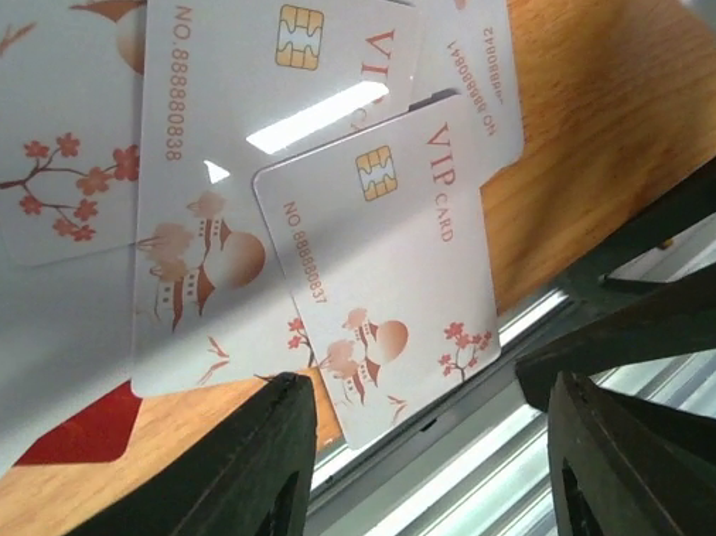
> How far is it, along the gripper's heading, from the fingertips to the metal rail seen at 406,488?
It's 4.3 cm.
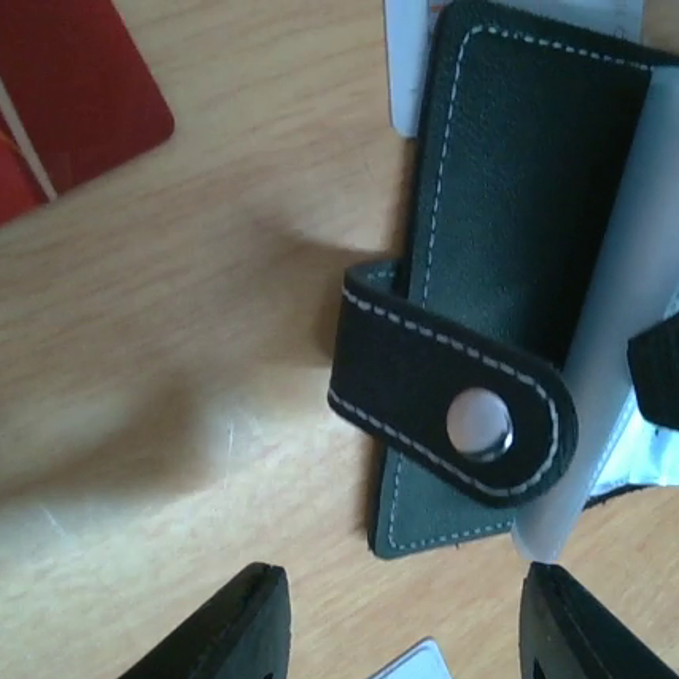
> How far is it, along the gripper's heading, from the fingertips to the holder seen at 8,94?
It's 1.0 cm.
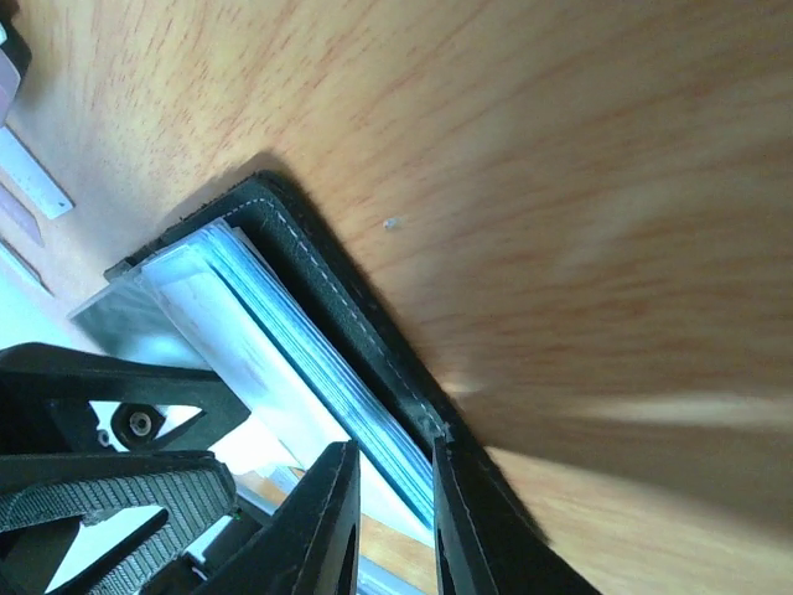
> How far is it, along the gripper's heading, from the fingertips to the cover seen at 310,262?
It's 0.5 cm.
